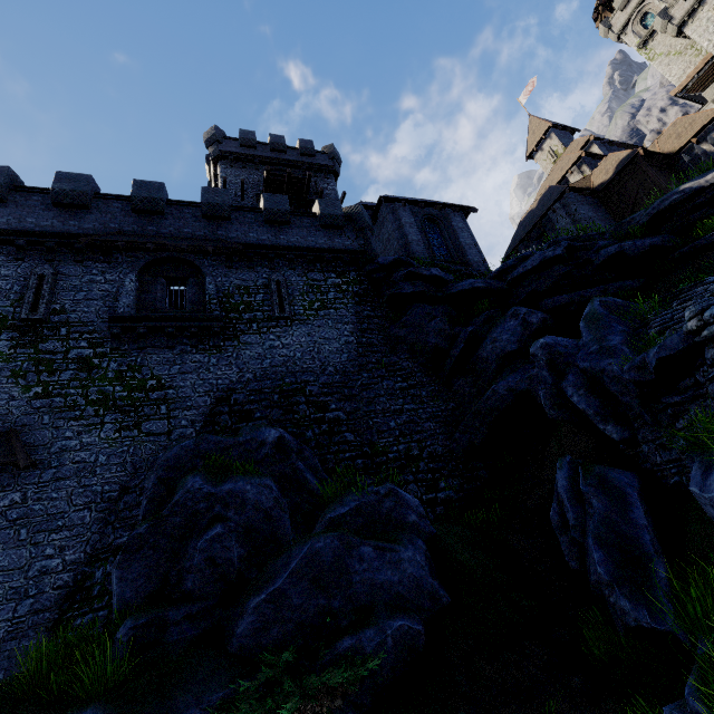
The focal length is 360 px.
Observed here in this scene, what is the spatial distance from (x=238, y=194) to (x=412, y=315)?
61.9 ft

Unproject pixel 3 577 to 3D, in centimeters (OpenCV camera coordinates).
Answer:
(-976, 609, 987)

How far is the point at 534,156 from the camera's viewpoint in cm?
4075

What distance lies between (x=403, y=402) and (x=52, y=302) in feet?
47.8

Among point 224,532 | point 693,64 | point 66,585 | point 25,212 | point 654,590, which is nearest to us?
point 654,590

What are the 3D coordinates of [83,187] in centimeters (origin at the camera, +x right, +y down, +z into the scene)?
(-1225, -756, 1597)

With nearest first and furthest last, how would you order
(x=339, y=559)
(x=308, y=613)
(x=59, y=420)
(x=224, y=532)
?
(x=308, y=613) < (x=339, y=559) < (x=224, y=532) < (x=59, y=420)

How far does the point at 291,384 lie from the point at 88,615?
8940 mm

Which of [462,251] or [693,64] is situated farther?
[693,64]

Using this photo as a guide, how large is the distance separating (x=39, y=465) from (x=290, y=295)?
11.2 m

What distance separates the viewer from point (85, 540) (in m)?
10.7

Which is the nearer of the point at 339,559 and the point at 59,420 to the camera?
the point at 339,559

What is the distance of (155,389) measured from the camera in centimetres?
1345

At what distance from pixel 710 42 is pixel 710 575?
5659 cm

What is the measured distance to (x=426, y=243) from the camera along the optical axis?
22.1 meters

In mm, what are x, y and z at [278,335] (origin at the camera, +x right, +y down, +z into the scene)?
(-3546, -981, 16094)

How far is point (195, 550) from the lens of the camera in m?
7.95

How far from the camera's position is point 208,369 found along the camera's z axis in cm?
1440

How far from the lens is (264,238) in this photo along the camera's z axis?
1822 cm

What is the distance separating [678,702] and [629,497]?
3.32 m

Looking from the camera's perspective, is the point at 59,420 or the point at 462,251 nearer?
the point at 59,420

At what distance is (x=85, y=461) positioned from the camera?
11.7 metres

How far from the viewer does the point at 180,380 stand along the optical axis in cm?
1387
